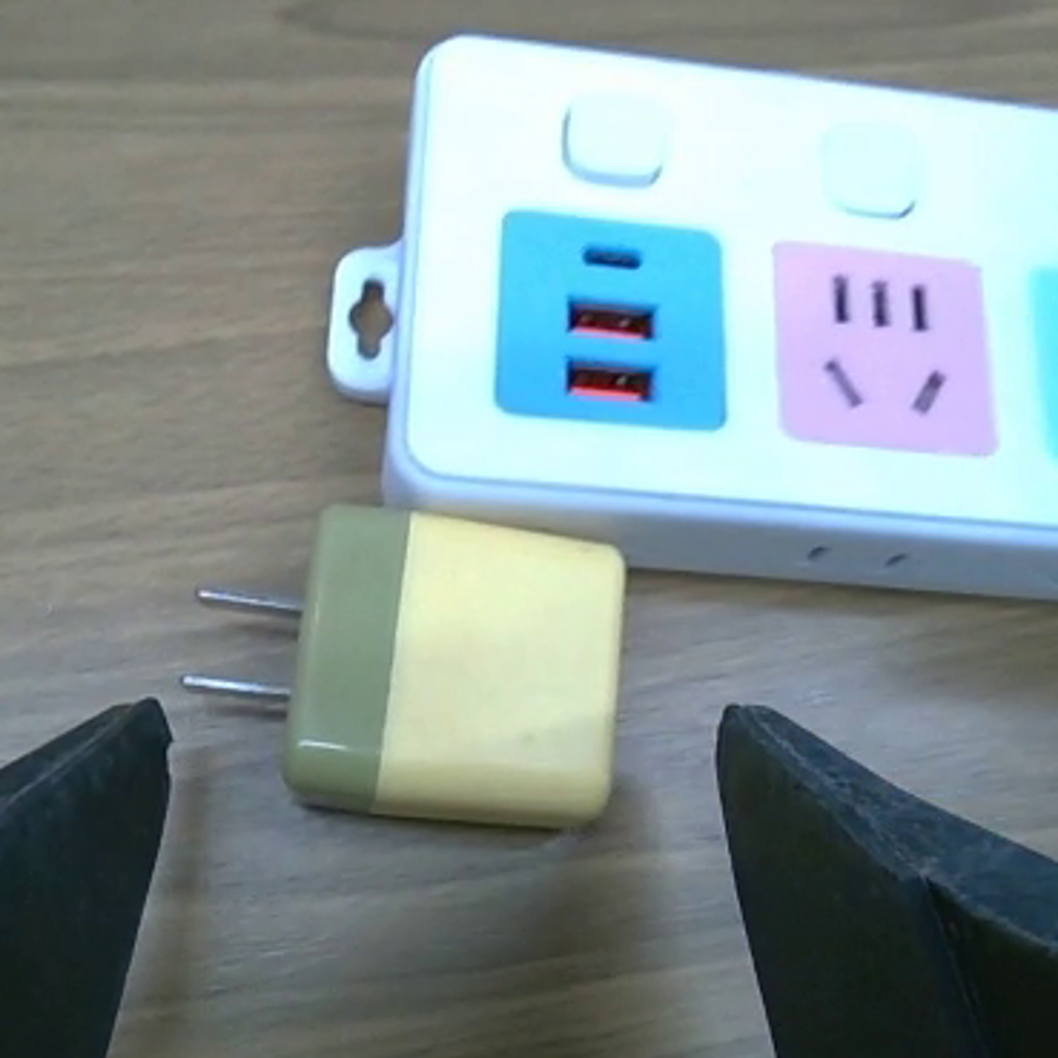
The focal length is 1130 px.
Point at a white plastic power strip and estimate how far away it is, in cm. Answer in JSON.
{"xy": [752, 334], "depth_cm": 16.6}
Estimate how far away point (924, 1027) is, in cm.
8.6
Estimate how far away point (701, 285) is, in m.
0.167
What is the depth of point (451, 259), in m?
0.164
